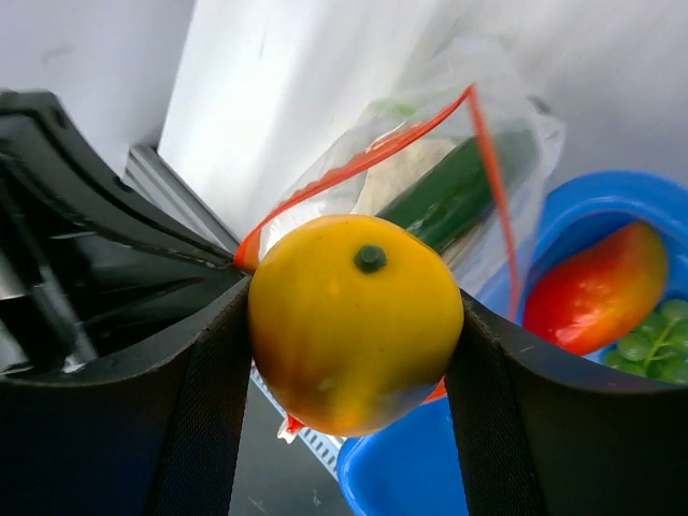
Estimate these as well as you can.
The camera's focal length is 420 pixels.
Q1. How far do you reckon pixel x=41, y=106 is from the yellow squash near x=356, y=316 in centimeters? A rough figure will do. Say it as you would aloud.
A1. Fifteen centimetres

Q2. Depth estimate for the yellow squash near x=356, y=316, please. Report lengths in centimeters. A rough figure will do. Say it as you would aloud.
A2. Eleven centimetres

Q3. Find the difference in distance from the camera, pixel x=268, y=406 versus pixel x=41, y=106. Report lengths in centimeters. A rough figure will do. Say it as you would aloud.
A3. Thirty-four centimetres

Q4. From the camera, how far is pixel x=104, y=195 in centimeters? A rough figure will do. Say it as you would aloud.
A4. Seventeen centimetres

Q5. Along the viewing direction, how far away is pixel x=360, y=421 in centimeters? A rough figure will do. Say it as you would aloud.
A5. Twelve centimetres

Q6. From where the camera is, is pixel x=339, y=109 the more distant one compared to pixel x=417, y=487?
A6. Yes

Q7. Is it more than 100 centimetres from the camera to pixel x=25, y=77?
A7. No

Q8. Kindly provide the distance between pixel x=360, y=421 and pixel x=25, y=77. Report lengths in centimeters. A rough figure will do. Say it as you would aloud.
A8. Fifty-seven centimetres

